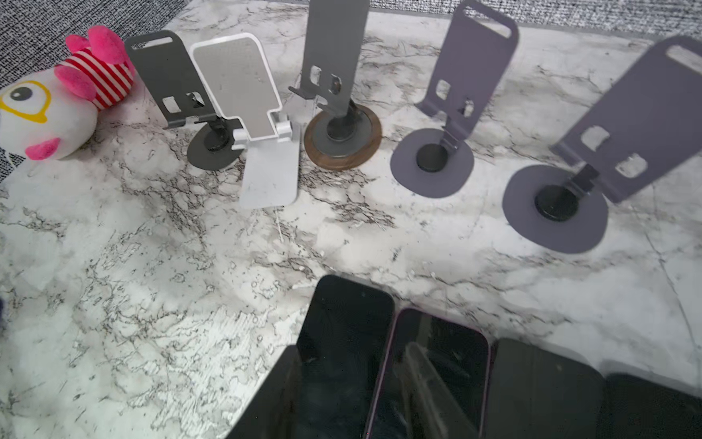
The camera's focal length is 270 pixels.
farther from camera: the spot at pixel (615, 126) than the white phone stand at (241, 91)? no
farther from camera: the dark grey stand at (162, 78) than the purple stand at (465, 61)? yes
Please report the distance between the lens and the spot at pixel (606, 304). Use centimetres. roughly 21.1 centimetres
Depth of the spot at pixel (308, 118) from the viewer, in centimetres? roughly 34.0 centimetres
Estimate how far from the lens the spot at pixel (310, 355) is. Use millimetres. roughly 220 millimetres
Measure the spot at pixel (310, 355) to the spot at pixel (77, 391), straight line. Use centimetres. roughly 21.6 centimetres
